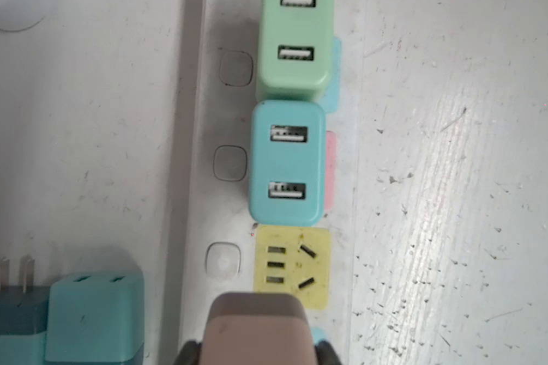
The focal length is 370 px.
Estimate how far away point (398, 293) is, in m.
0.196
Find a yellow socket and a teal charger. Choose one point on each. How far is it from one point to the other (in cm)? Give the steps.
Yellow socket: pixel (292, 268), depth: about 16.9 cm
Teal charger: pixel (287, 163), depth: about 12.6 cm
Offset in the image plane: about 4.7 cm
Depth offset = 16.9 - 12.6 = 4.3 cm
Distance = sqrt(offset in the image plane^2 + depth offset^2) = sqrt(4.7^2 + 4.3^2) = 6.4 cm
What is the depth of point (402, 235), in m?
0.198
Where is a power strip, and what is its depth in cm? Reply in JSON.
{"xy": [203, 101], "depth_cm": 17.3}
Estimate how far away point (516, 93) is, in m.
0.201
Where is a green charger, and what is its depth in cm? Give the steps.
Pixel: (296, 35)
Edges: (259, 35), (334, 36)
Apparent span = sqrt((334 - 259)^2 + (36 - 35)^2) = 75 px
Actual span: about 2.6 cm
Distance from the camera = focal length * actual span / apparent span = 370 * 2.6 / 75 = 12.8 cm
